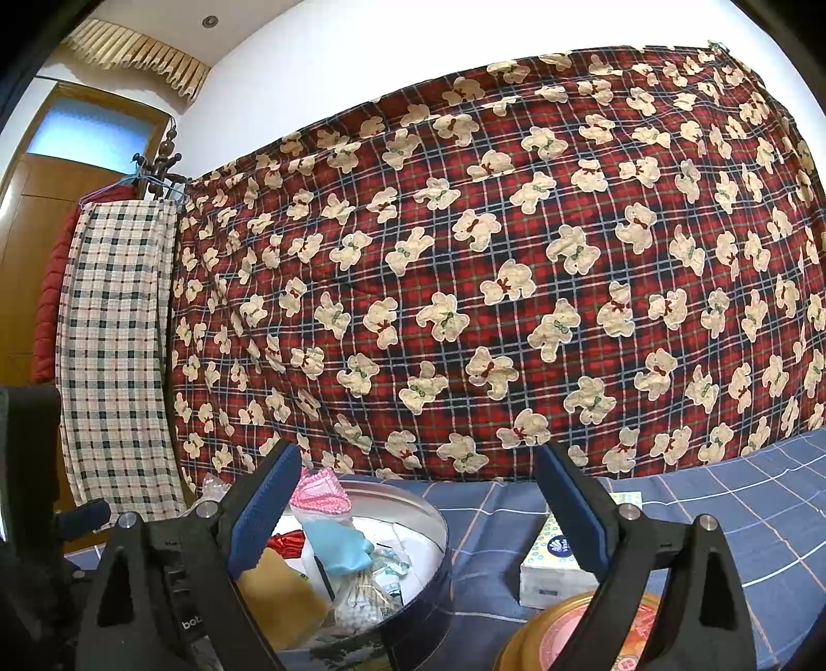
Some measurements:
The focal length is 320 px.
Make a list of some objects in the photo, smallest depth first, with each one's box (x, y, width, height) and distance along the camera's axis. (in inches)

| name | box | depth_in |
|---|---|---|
| white tissue pack | [520, 492, 122, 117] | 6.9 |
| pink packet | [290, 468, 62, 56] | 10.2 |
| red plaid bear curtain | [173, 45, 653, 444] | 14.3 |

